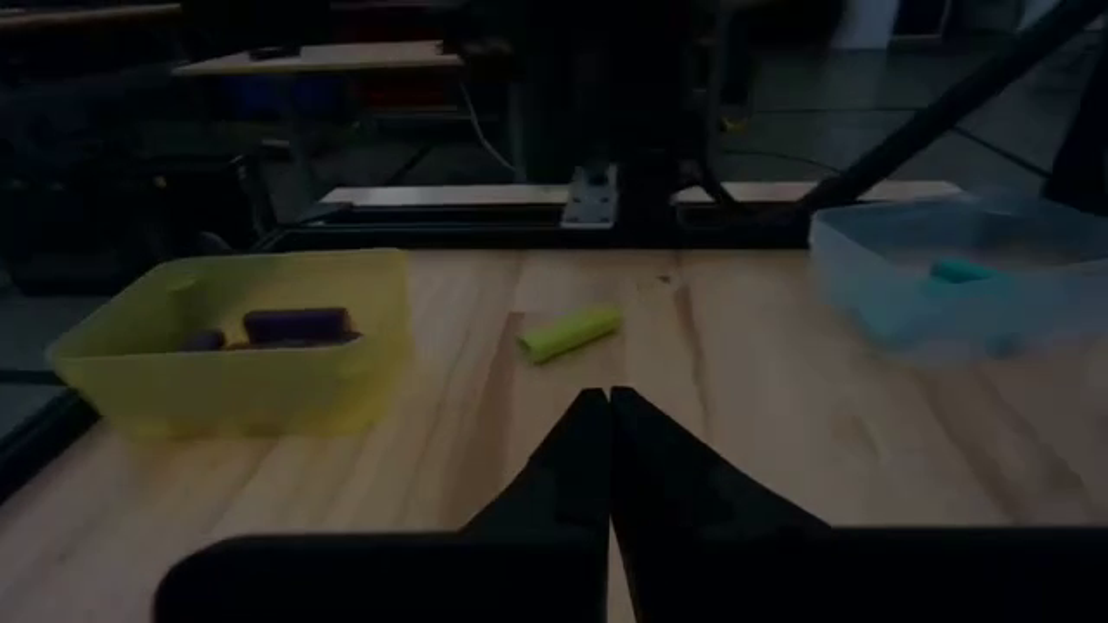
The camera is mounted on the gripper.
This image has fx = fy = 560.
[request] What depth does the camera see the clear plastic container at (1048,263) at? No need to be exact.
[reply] 428 millimetres
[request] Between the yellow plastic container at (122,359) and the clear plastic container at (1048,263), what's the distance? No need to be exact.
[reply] 630 millimetres
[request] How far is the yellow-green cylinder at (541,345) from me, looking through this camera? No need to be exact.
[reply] 385 millimetres
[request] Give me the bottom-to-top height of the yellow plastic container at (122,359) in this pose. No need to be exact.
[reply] 66 millimetres
